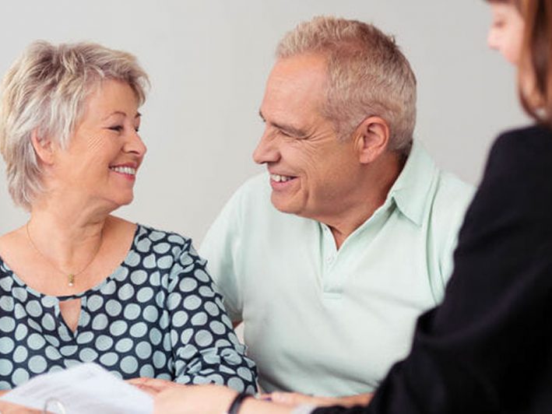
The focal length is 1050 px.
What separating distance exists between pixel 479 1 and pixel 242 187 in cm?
237

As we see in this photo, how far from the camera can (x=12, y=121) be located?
215 centimetres

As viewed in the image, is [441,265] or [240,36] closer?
[441,265]

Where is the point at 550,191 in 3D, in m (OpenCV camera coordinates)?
(0.28, -0.02, 1.07)

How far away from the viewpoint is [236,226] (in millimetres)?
2431

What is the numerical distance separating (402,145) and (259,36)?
2.28m

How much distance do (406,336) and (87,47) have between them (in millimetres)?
886

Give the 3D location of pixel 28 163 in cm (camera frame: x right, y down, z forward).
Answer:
(-51, -9, 217)

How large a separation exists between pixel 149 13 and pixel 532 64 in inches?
136

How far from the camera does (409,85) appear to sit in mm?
2257

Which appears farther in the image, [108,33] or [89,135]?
[108,33]

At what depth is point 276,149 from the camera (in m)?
2.27

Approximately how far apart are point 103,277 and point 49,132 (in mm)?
314

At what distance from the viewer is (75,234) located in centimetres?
216

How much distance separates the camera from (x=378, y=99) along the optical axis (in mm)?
2231

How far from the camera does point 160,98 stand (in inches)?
174

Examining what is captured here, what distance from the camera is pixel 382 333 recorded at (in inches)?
85.8

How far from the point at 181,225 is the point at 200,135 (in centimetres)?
39

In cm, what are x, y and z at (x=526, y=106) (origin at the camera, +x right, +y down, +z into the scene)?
(27, -11, 113)

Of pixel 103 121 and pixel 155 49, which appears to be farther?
pixel 155 49

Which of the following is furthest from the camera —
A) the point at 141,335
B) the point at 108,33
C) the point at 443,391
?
the point at 108,33

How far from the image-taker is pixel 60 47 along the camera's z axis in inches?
85.0

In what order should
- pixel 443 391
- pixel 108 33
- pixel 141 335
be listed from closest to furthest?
pixel 443 391
pixel 141 335
pixel 108 33
